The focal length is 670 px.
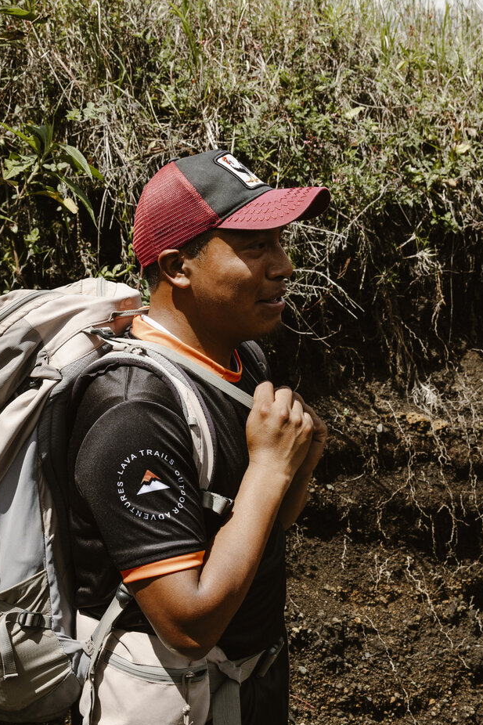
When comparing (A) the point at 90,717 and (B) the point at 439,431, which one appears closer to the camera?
(A) the point at 90,717

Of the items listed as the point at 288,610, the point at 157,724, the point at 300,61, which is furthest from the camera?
the point at 300,61

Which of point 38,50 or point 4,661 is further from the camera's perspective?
point 38,50

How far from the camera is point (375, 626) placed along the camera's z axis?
11.0 ft

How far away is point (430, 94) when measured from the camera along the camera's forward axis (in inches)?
157

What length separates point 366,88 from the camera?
3.90 m

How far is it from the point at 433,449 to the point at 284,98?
6.67 feet

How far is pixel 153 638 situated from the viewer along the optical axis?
1464mm

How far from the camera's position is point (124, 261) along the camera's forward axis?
327cm

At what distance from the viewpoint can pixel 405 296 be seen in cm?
365

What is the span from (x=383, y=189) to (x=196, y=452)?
2449 mm

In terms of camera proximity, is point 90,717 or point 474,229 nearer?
point 90,717

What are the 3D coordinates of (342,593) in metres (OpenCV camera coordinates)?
(0.51, 1.17, 3.38)

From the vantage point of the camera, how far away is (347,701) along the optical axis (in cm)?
325

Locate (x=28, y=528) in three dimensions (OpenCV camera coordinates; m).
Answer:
(-0.49, 0.38, 1.52)

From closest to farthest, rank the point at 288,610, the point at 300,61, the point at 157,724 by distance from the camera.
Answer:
the point at 157,724 < the point at 288,610 < the point at 300,61

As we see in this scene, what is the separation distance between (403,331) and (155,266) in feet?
7.14

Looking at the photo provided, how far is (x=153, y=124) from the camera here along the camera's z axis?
11.3ft

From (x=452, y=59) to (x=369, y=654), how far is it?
3640 mm

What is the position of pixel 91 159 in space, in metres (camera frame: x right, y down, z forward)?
(-0.75, -1.01, 3.31)

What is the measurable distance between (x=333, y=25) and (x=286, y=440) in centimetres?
341

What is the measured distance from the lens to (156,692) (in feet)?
4.72

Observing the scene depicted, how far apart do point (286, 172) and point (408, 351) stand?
1132 millimetres
